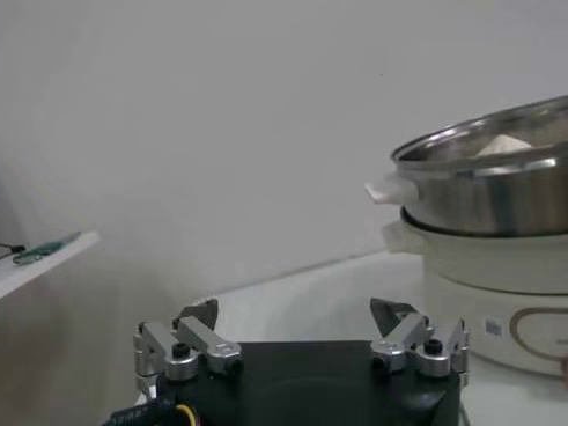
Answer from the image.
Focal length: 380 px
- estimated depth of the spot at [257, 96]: 69.9 cm
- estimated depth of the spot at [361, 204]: 74.5 cm
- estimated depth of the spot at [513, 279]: 33.4 cm
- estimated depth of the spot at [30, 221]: 76.6 cm
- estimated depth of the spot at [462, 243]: 35.1 cm
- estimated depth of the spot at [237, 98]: 70.1 cm
